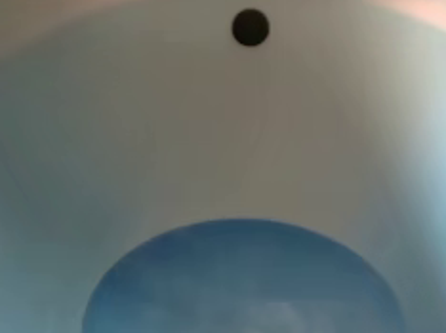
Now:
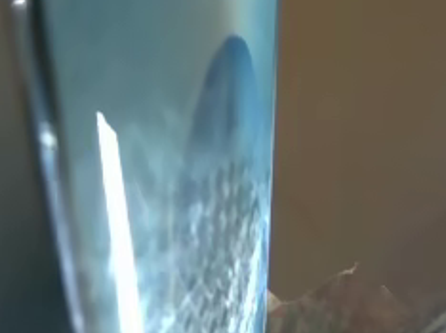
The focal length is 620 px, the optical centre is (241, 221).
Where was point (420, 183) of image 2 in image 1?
hidden
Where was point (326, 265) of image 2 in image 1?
hidden
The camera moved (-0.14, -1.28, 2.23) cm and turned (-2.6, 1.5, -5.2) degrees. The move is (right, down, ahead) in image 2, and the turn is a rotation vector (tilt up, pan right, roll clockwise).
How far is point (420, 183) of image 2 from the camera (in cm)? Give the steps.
In image 1: hidden, so can't triangulate
Depth: about 92.2 cm
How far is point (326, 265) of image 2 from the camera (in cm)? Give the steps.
In image 1: hidden, so can't triangulate
Depth: about 101.6 cm
